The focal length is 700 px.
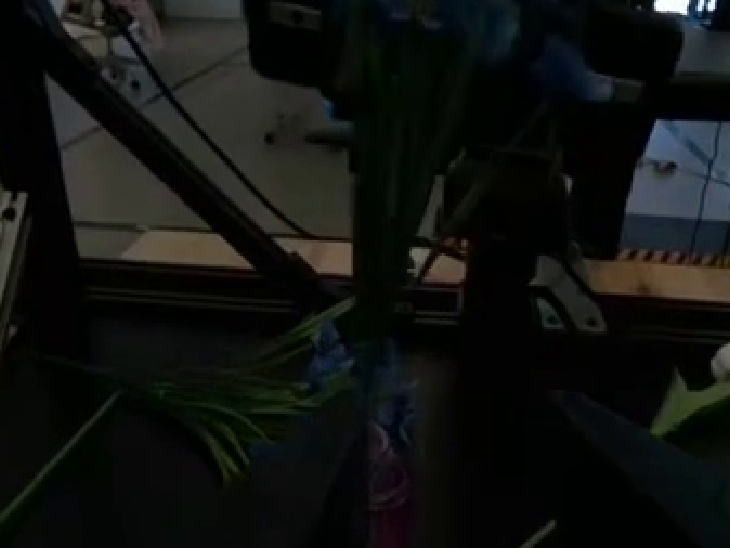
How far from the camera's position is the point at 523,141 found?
0.310 metres

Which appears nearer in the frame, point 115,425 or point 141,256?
point 115,425

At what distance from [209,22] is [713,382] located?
5.341 metres

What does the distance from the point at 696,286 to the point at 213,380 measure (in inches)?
17.74

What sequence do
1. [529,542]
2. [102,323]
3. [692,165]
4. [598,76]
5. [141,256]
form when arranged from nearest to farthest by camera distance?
[598,76]
[529,542]
[102,323]
[141,256]
[692,165]

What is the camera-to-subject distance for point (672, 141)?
3981mm

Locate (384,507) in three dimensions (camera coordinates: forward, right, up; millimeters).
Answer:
(312, 9, -105)

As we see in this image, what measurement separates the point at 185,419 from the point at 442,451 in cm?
16.6

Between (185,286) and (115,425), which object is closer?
(115,425)

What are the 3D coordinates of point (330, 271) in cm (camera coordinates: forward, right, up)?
(65.7, -3.1, 0.2)

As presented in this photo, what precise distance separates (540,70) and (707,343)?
1.131 feet

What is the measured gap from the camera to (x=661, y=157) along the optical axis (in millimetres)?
3723

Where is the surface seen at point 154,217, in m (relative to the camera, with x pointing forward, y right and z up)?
(2.810, -0.824, 0.220)

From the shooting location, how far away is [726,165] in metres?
3.492

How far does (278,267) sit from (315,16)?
241mm

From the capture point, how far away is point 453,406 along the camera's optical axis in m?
0.485

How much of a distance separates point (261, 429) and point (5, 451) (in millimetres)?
156

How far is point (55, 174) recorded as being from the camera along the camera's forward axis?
0.552 metres

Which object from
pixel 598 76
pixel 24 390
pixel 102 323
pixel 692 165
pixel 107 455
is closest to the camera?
pixel 598 76

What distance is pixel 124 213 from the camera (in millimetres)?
2856

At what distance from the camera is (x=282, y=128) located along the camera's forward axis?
3847mm

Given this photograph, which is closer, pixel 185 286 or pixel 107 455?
pixel 107 455

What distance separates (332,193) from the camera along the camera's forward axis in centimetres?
300.2
